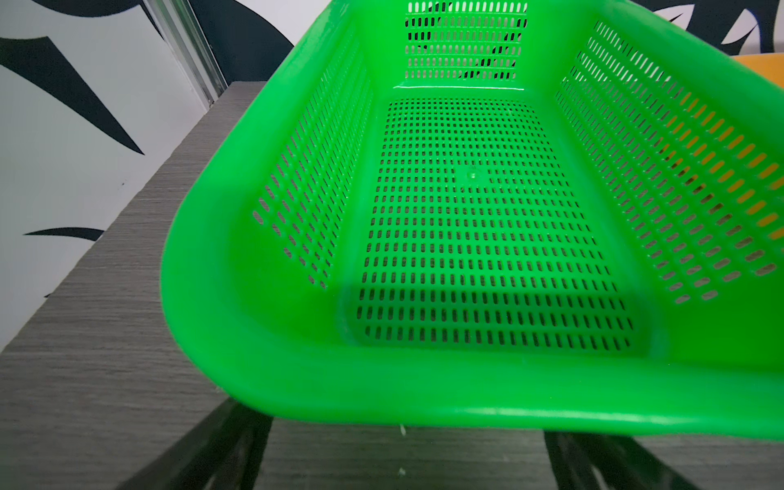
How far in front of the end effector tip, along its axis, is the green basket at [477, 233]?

12.2 centimetres

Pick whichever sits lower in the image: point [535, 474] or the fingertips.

point [535, 474]

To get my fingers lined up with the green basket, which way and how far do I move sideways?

6.0 centimetres to the right

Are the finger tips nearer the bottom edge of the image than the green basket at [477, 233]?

yes

